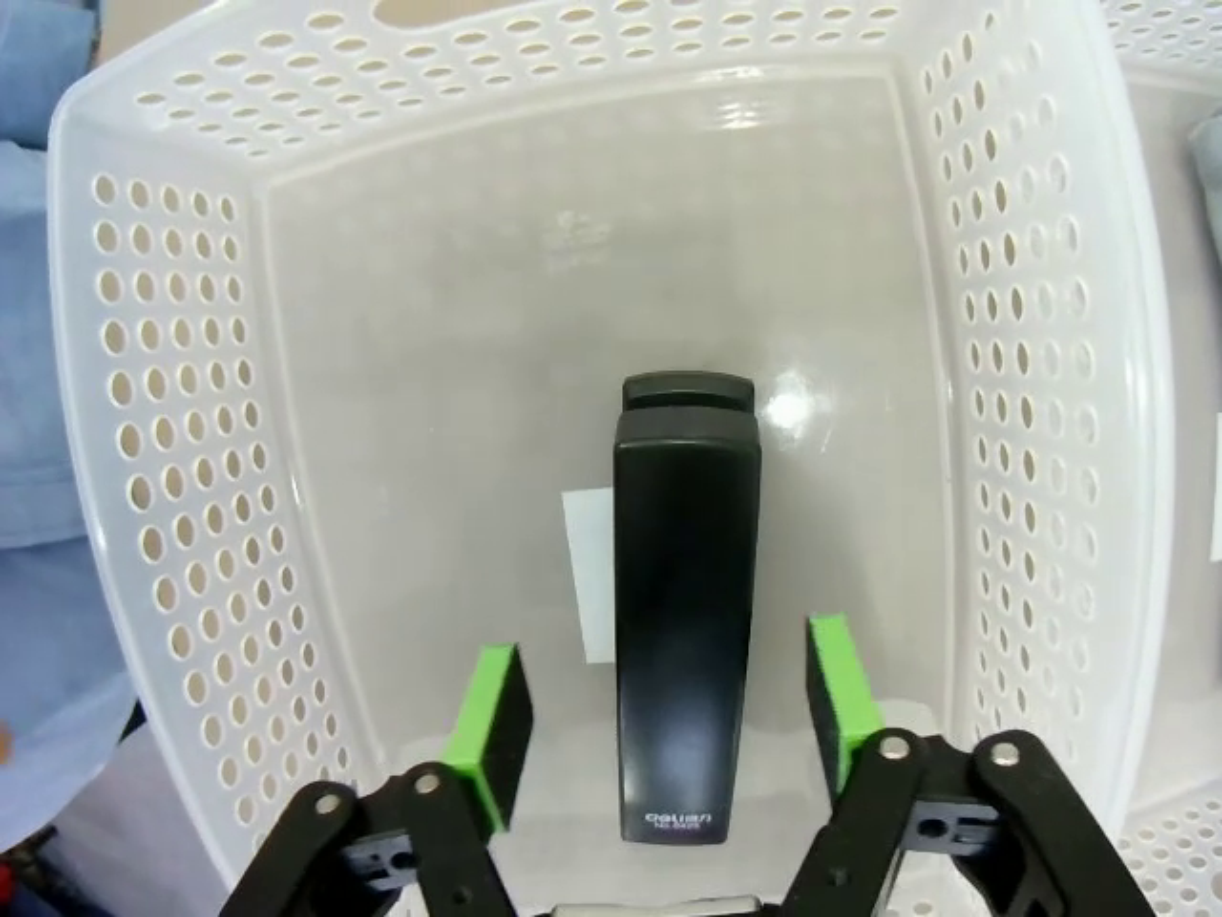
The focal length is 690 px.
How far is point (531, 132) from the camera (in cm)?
16.7
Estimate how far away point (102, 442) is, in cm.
12.3
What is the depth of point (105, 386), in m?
0.124
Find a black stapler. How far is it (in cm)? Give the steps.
Location: (686, 612)
Opposite edges: (615, 608), (751, 608)
Size in the image = 751 − 615 = 136 px
True size ≈ 2.8 cm
Distance = focal length × true size ÷ size in the image = 690 × 2.8 ÷ 136 = 14.2 cm
